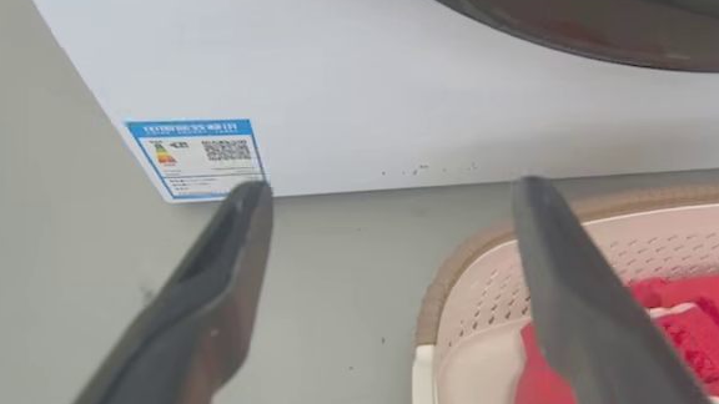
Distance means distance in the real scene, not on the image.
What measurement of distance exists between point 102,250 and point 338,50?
294 mm

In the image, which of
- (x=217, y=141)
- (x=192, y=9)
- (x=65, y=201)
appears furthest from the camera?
(x=65, y=201)

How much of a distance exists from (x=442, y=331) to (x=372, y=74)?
14.2 centimetres

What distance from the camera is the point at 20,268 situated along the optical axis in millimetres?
495

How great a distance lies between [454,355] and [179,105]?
254 mm

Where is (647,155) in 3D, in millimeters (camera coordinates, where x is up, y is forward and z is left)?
(35, 444, -217)

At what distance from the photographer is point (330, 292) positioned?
477mm

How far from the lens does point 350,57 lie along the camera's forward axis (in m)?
0.313

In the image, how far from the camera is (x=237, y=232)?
0.305 ft

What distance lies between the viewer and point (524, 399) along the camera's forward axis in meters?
0.385

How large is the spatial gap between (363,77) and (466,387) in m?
0.233

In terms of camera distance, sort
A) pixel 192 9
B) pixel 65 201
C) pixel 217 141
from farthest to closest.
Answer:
pixel 65 201 → pixel 217 141 → pixel 192 9

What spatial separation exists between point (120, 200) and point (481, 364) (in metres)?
0.315

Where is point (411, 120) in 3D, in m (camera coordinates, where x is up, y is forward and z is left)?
(0.051, 0.377, -0.032)

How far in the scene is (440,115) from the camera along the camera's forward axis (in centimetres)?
37.3

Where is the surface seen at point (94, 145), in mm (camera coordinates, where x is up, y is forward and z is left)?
(50, 538, 227)

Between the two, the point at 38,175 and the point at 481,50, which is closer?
the point at 481,50

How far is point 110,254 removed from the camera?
497 mm

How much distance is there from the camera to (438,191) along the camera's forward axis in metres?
0.503

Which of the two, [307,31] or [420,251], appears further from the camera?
[420,251]

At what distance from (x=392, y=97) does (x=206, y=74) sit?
103mm

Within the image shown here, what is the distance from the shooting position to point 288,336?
0.466m

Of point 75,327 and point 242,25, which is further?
point 75,327
